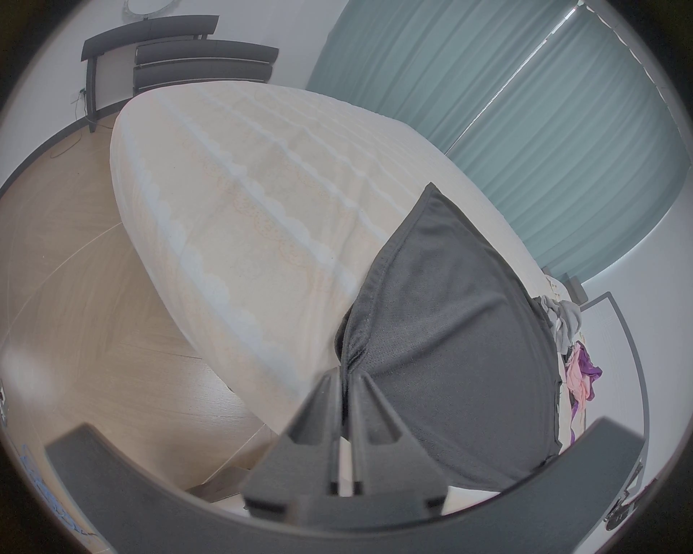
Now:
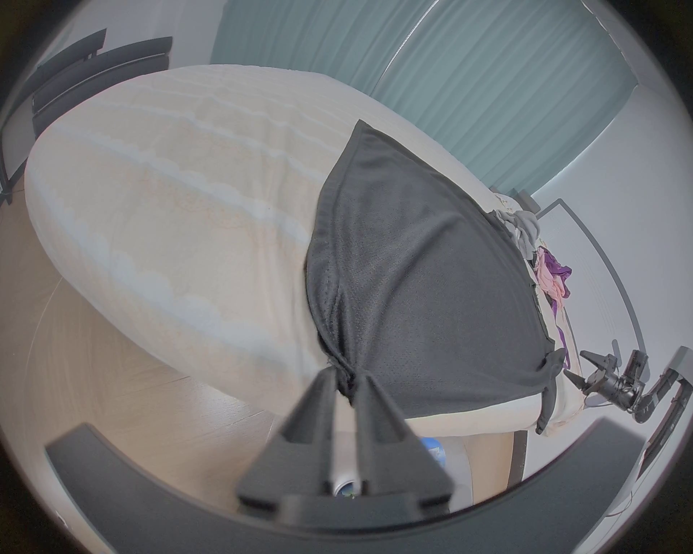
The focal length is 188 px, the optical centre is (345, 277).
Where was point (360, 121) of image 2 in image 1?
[430, 184]
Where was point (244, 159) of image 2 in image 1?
[321, 202]
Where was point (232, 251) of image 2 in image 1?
[290, 285]
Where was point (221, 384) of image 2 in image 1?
[239, 388]
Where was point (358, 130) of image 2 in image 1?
[427, 193]
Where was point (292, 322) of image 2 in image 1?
[321, 363]
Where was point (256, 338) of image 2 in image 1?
[287, 365]
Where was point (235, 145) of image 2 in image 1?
[316, 186]
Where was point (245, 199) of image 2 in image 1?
[314, 242]
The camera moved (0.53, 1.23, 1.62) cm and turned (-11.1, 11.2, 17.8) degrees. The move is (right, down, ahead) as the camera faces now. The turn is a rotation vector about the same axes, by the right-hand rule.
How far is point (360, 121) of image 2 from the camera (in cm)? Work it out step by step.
Match in image 1: (430, 184)
Lens distortion: too large to triangulate
Depth by eye ≈ 30.7 cm
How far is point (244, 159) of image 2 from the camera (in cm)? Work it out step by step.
Match in image 1: (321, 202)
Lens distortion: too large to triangulate
Depth by eye ≈ 13.1 cm
